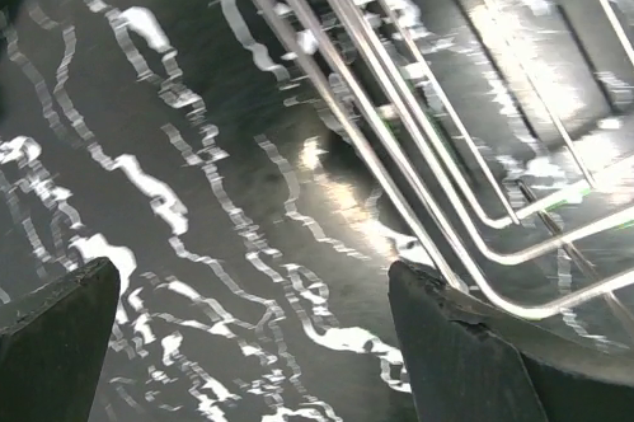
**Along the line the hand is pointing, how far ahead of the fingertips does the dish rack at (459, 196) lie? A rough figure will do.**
7 cm

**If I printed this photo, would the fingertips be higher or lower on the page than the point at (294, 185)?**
lower

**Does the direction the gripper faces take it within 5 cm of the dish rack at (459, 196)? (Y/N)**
N

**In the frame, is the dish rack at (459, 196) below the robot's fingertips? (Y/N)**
N

